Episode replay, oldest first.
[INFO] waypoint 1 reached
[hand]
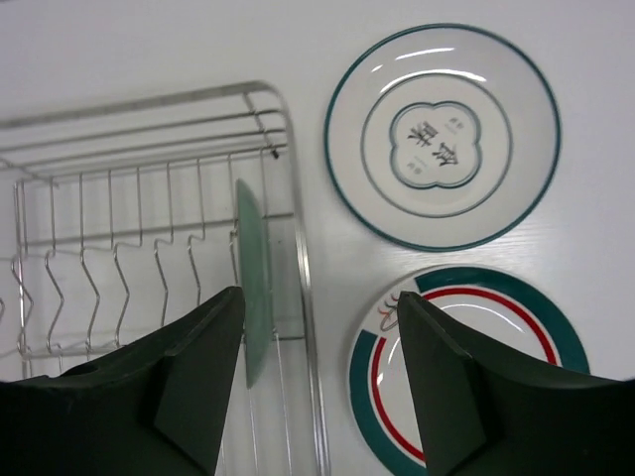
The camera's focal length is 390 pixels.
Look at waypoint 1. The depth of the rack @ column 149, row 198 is 38.4 cm.
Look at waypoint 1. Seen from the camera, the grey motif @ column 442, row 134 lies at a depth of 35.6 cm.
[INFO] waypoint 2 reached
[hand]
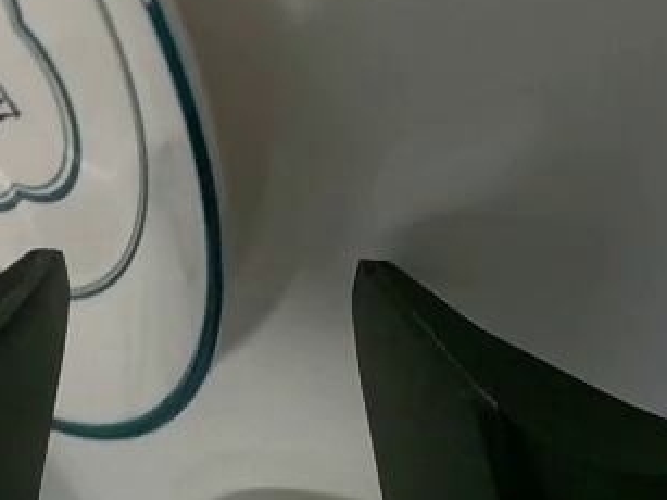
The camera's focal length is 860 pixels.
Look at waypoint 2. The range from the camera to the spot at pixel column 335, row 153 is 14.4 cm.
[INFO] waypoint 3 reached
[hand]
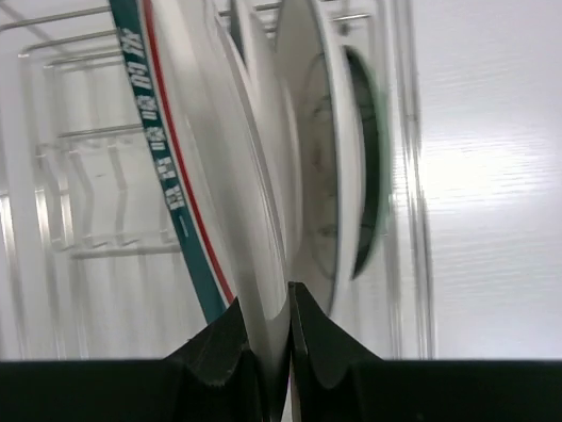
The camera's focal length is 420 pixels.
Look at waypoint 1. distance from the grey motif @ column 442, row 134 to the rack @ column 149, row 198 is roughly 28.8 cm
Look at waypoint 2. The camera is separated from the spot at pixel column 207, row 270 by 17.8 cm.
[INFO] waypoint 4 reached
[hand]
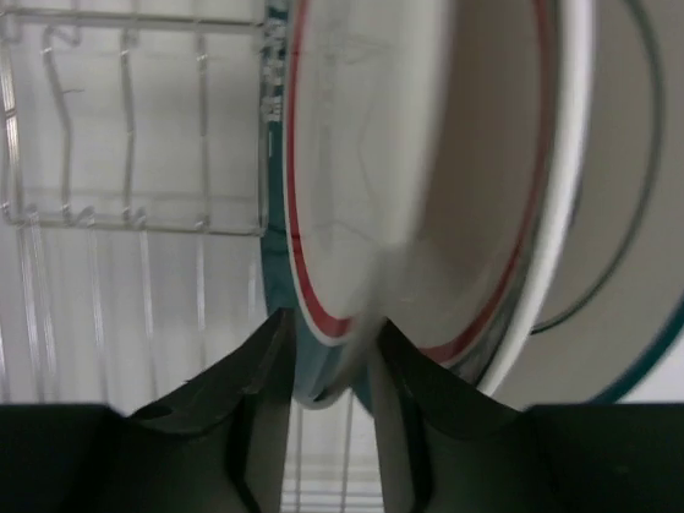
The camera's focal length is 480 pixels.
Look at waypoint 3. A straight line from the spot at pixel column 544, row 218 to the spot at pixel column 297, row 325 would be 31.7 cm long.
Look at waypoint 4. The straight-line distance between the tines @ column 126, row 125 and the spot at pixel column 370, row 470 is 27.6 cm.
